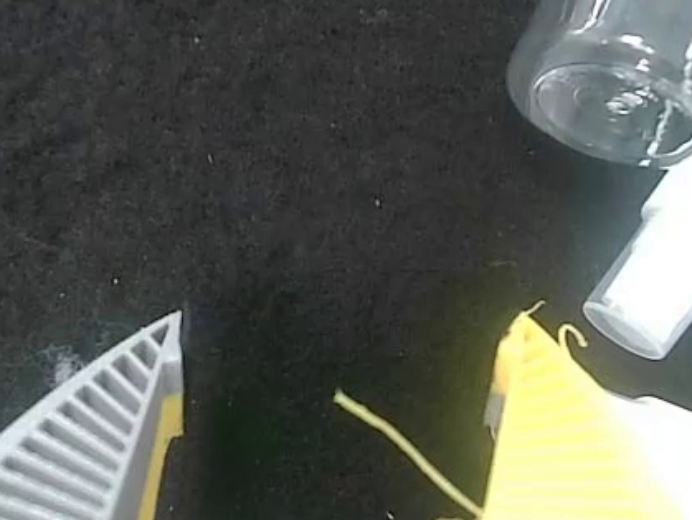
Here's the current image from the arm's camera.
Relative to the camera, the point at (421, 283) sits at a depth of 15.3 centimeters.
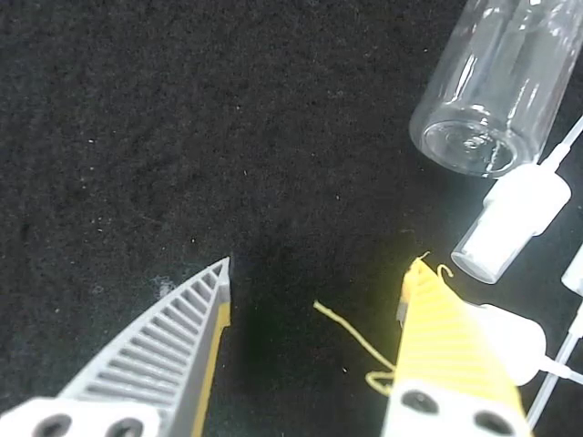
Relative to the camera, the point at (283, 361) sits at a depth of 14.0 centimeters.
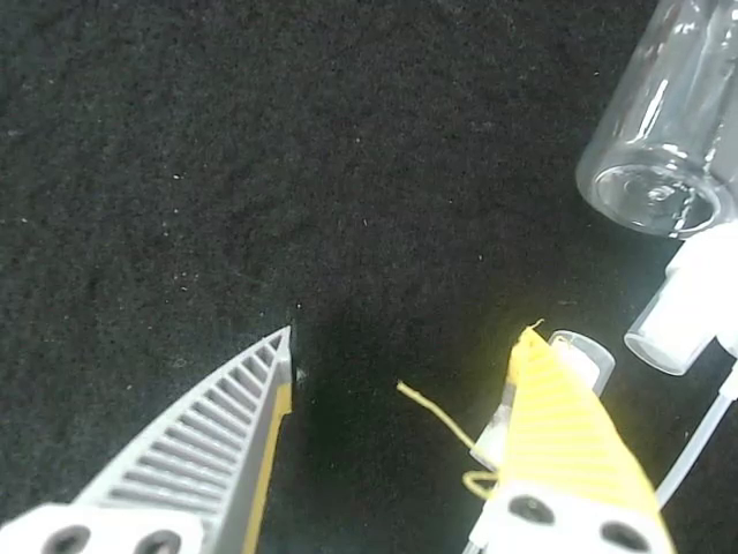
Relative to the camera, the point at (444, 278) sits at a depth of 15.0 centimeters.
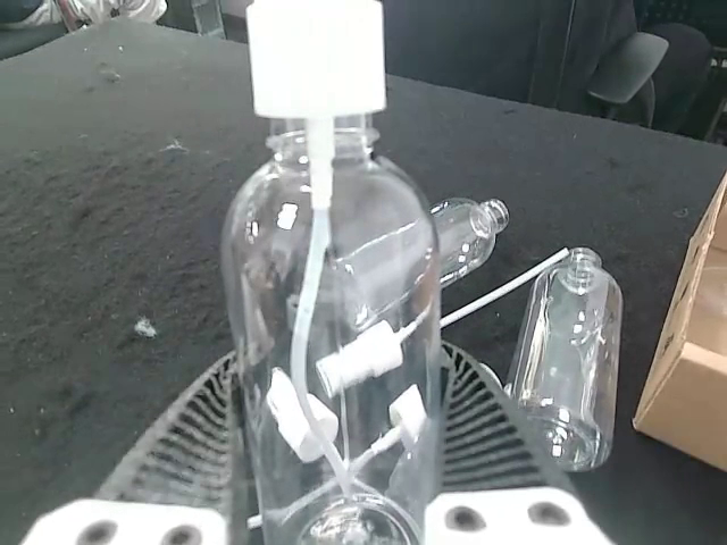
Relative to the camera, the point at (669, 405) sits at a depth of 20.2 centimeters.
